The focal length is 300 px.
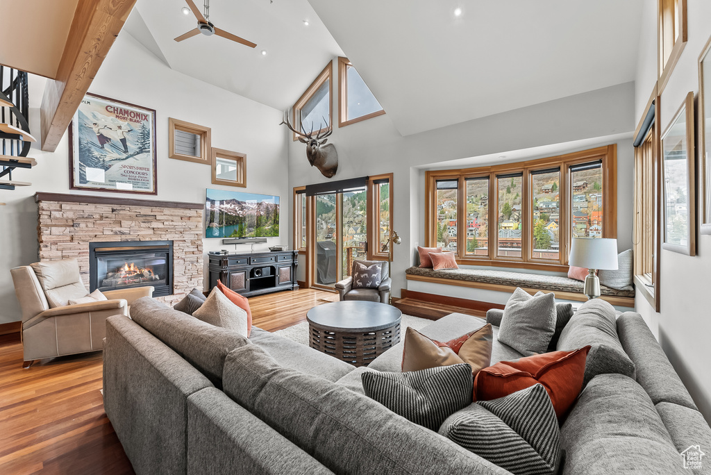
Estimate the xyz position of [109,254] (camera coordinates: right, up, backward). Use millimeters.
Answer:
(-3486, -241, -4273)

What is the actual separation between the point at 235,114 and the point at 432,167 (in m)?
3.90

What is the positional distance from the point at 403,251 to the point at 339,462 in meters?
4.30

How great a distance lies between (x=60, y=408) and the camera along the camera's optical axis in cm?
213

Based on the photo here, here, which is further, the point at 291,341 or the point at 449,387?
the point at 291,341

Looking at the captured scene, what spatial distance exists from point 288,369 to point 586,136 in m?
4.04

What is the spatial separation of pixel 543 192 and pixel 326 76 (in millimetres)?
4502

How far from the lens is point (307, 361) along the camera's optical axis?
6.25ft

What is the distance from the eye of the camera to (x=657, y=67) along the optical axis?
204 cm

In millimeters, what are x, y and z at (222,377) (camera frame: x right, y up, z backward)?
(-505, -532, -1146)

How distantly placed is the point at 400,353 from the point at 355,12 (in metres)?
3.64

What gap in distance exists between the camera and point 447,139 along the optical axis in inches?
174

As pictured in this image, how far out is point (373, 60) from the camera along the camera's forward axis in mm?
3891

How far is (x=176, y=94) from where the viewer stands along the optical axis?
507 centimetres

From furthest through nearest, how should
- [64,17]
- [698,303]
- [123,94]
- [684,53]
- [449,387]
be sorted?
[123,94] > [64,17] > [684,53] > [698,303] > [449,387]

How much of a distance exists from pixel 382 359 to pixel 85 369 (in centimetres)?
281

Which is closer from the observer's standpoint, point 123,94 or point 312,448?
point 312,448

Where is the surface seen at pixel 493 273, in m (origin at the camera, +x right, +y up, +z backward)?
(1.93, -0.51, -4.23)

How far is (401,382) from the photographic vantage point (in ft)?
3.14

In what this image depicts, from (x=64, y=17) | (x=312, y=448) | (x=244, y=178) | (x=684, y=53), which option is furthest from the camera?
(x=244, y=178)

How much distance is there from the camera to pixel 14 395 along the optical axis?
230 cm

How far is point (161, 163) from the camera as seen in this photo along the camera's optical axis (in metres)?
4.90

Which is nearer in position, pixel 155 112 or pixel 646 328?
pixel 646 328
